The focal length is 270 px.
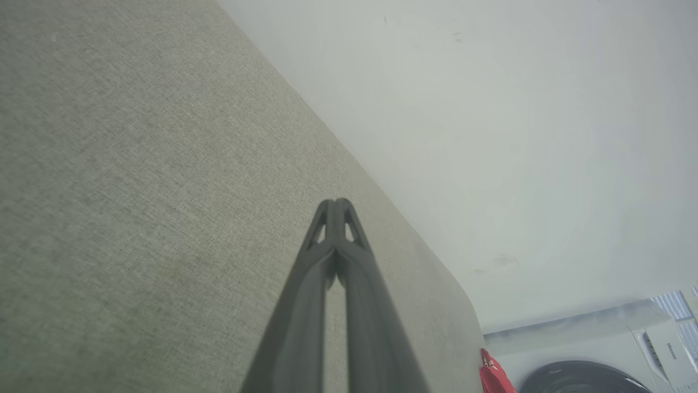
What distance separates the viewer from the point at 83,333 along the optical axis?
0.377ft

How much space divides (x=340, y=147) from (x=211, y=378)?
13.58 inches

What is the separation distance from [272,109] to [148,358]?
0.260m

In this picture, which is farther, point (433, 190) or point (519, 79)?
point (433, 190)

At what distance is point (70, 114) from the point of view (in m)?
0.144

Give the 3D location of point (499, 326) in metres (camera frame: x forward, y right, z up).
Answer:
(1.149, 0.660, -0.599)

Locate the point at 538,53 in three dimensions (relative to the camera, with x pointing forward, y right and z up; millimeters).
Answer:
(504, 368, 261)

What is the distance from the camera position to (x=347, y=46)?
0.525 m

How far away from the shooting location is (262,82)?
33.6 cm

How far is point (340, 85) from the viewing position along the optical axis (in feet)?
1.879

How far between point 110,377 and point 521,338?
1.373 m

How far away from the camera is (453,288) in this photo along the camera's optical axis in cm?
58.4

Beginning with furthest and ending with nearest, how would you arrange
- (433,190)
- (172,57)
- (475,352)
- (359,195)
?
(433,190) > (475,352) > (359,195) > (172,57)

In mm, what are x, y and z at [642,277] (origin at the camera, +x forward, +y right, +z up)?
(873, 1021, -306)

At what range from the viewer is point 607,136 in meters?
0.591

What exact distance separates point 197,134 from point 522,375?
1.381 metres

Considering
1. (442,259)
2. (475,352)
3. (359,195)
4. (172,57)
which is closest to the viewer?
(172,57)

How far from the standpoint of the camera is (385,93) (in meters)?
0.576

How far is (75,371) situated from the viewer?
0.108m

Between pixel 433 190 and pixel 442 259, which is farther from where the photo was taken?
pixel 442 259

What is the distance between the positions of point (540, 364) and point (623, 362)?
269mm

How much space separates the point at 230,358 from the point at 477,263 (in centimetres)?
91.1

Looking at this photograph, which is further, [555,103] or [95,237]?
[555,103]
